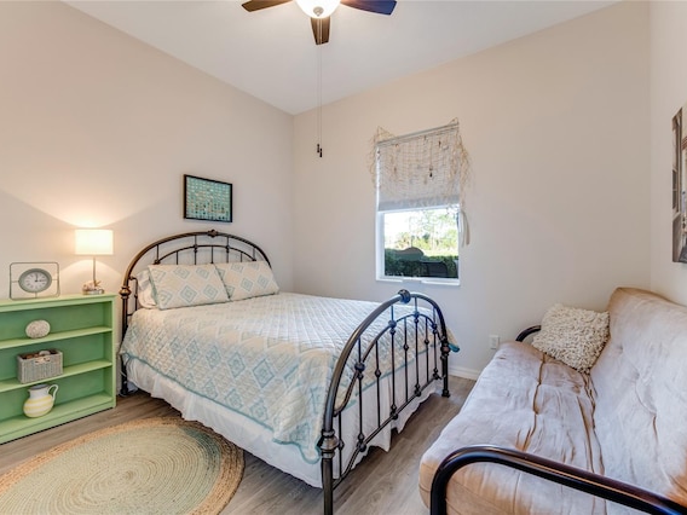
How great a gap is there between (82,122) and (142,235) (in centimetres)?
96

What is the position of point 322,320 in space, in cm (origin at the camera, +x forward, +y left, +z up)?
(216, 15, -44)

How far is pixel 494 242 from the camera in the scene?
9.29 feet

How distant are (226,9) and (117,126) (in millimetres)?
1312

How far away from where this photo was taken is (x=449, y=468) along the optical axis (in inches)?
41.2

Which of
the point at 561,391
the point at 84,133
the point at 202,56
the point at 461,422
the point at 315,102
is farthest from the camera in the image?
the point at 315,102

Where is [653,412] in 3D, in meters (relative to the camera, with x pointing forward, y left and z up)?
(1.13, -1.11, -0.55)

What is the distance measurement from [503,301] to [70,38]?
13.4 ft

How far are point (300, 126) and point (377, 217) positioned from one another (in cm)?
176

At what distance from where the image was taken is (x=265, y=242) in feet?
12.9

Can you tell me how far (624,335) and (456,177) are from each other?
5.93ft

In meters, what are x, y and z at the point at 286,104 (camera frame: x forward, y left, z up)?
(3.97, 0.73, 1.93)

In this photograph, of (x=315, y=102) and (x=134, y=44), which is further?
(x=315, y=102)

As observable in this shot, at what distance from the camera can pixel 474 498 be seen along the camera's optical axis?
1026 mm

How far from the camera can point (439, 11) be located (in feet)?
7.91

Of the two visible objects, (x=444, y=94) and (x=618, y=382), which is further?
(x=444, y=94)

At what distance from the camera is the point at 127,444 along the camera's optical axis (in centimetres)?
193

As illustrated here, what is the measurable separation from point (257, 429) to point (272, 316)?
85cm

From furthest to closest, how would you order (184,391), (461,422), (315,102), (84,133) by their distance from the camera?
(315,102) → (84,133) → (184,391) → (461,422)

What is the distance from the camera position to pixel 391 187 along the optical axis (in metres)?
3.39

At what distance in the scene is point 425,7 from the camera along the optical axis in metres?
2.37

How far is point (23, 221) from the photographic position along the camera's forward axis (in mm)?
2185

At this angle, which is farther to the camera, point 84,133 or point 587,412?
point 84,133
